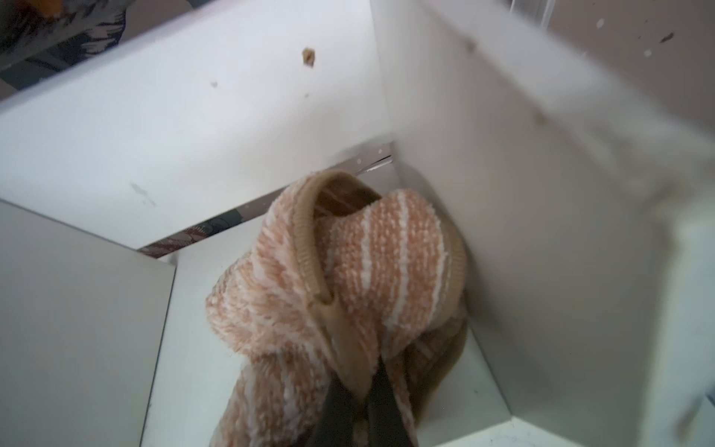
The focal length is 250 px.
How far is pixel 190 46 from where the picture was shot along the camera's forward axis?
3.51 inches

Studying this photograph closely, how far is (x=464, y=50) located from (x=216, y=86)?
0.095 meters

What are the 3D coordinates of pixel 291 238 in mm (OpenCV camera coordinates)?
(-20, 5, 77)

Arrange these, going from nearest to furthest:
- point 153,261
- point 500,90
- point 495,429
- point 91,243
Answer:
point 500,90, point 495,429, point 91,243, point 153,261

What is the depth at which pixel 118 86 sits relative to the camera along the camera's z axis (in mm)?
92

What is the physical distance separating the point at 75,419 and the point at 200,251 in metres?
0.095

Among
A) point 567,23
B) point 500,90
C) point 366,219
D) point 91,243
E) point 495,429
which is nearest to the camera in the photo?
point 500,90

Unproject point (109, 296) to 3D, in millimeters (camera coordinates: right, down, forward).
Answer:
(-139, 39, 139)

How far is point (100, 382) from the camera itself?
0.126m

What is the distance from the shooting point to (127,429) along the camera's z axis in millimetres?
130

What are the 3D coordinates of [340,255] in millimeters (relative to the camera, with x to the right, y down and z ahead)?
(-5, 10, 77)

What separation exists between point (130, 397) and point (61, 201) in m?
0.101

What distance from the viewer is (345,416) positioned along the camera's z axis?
6.1 cm

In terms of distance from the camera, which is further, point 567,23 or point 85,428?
point 567,23

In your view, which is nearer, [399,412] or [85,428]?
[399,412]

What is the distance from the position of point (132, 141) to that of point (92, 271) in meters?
0.079

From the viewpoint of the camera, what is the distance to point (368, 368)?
0.072 metres

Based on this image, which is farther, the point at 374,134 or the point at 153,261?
the point at 153,261

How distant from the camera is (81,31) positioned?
160mm

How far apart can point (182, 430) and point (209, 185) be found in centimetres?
12.0

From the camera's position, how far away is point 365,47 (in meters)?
0.104

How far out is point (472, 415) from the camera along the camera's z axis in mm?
107
